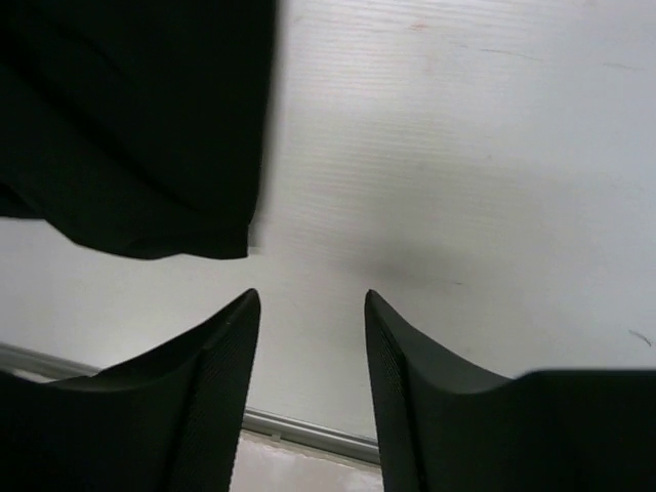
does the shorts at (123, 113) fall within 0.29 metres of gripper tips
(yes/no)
Yes
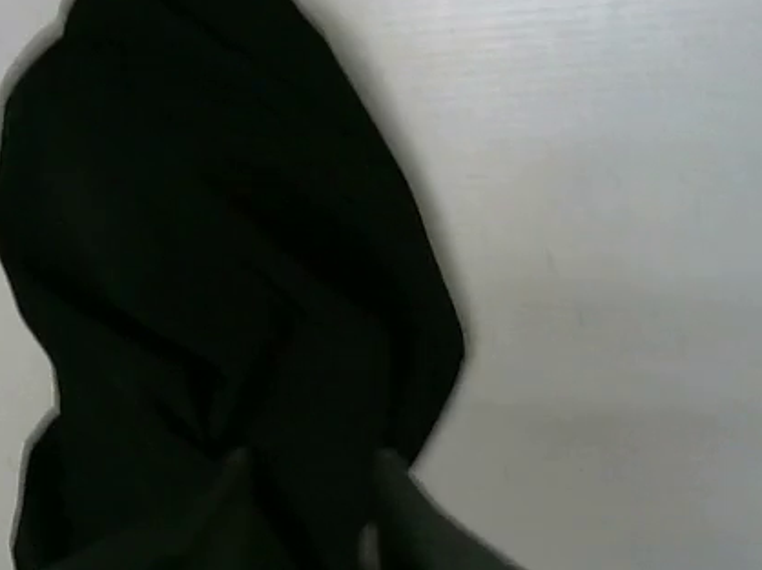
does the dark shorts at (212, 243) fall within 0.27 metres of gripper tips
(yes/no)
Yes
